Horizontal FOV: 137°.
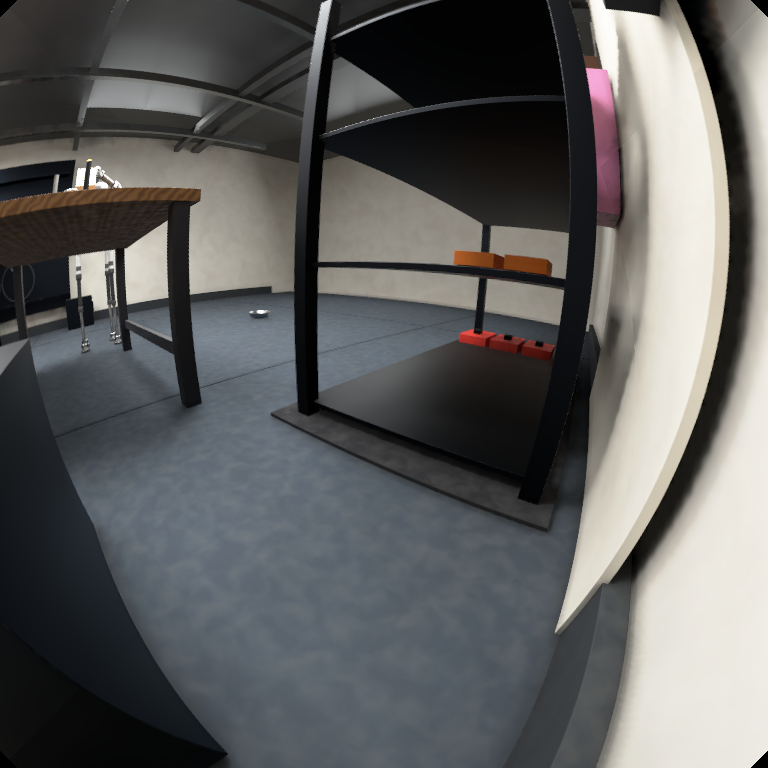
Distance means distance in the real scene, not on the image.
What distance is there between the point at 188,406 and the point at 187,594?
0.87m

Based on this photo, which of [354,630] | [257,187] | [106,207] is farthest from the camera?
[257,187]

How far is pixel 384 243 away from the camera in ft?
19.49

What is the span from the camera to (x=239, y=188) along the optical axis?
5.31m

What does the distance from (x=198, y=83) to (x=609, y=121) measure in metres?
4.24

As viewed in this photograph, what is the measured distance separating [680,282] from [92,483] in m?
1.32

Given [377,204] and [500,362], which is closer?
[500,362]

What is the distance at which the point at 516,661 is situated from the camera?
1.100 ft

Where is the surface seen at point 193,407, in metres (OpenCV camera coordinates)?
(-0.766, 0.094, 1.128)

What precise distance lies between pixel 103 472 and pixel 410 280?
579.9 cm

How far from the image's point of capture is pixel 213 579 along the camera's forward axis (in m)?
0.46

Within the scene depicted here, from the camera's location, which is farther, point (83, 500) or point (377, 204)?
point (377, 204)

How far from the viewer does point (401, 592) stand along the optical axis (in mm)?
484

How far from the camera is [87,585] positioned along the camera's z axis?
0.21 m

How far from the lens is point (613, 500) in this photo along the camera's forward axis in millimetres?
410

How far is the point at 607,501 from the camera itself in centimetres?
44.7

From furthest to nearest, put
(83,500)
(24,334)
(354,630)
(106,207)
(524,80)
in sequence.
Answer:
(24,334), (524,80), (106,207), (83,500), (354,630)

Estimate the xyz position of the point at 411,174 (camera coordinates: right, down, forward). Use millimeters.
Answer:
(116, -883, 1147)

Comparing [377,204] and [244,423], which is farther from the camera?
[377,204]

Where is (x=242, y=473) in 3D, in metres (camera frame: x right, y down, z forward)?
(-0.381, 0.241, 0.781)

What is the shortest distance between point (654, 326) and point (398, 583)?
2.082 ft

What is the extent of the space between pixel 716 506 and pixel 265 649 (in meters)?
0.62

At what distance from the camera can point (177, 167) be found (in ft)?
13.37
